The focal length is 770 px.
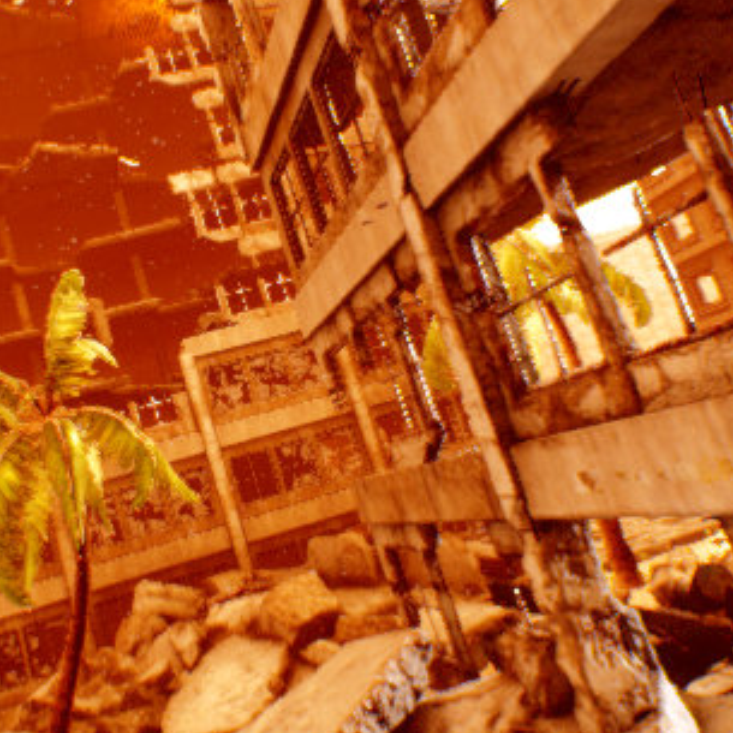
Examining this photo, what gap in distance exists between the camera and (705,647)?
11323mm

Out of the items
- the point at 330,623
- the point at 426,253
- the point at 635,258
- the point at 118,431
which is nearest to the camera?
the point at 426,253

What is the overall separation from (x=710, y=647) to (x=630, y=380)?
7.03 m

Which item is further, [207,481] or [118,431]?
[207,481]

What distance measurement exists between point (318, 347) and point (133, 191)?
2350 centimetres

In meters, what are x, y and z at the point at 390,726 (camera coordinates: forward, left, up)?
(8.91, -0.19, -4.03)

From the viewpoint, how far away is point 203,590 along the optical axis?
21.6 meters

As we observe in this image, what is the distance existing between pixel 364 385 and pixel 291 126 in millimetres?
15581

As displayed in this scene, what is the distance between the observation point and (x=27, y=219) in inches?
1224

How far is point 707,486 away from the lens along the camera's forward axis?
205 inches

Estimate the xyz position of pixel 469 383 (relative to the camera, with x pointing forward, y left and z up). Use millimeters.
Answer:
(7496, -898, -147)

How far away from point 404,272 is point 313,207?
287cm

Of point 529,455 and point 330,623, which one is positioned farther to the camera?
point 330,623

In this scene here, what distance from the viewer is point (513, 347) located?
7212 millimetres

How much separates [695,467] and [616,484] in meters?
0.84

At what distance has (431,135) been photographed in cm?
706

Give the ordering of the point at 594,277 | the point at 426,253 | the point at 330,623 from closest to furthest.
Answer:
the point at 594,277 → the point at 426,253 → the point at 330,623

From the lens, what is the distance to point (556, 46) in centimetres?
531

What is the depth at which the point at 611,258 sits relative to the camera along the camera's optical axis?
84.4 meters

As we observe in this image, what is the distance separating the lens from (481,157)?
6561 millimetres

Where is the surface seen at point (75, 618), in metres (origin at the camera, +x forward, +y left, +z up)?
(11.30, 4.49, -3.87)

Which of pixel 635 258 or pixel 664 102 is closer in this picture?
pixel 664 102

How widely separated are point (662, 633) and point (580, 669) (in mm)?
3740
